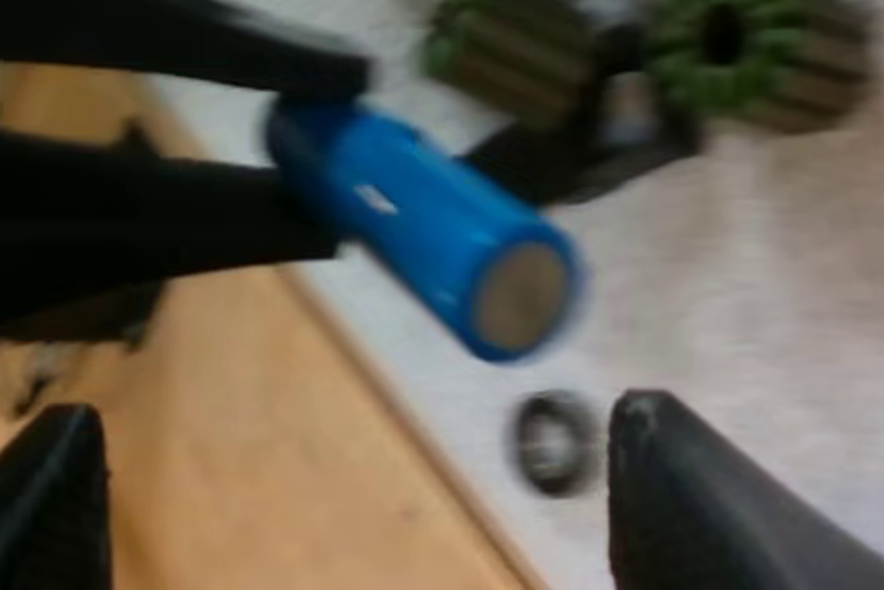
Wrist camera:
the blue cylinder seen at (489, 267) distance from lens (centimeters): 14.0
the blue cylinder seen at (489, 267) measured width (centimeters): 1.6
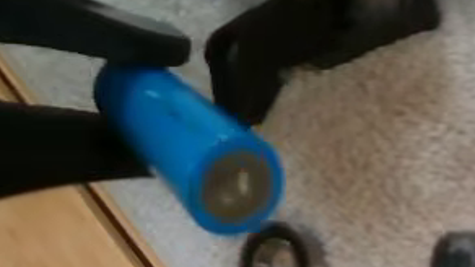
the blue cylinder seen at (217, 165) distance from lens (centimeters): 17.0
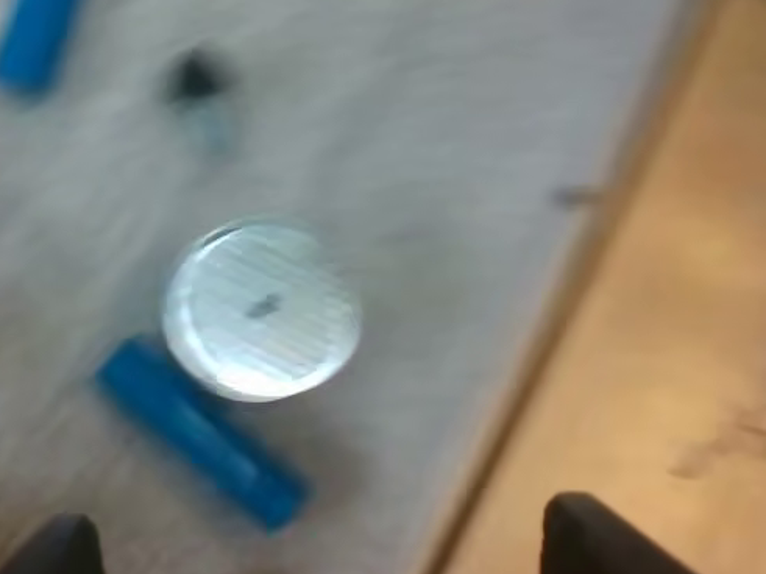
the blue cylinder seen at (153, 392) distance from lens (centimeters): 25.1
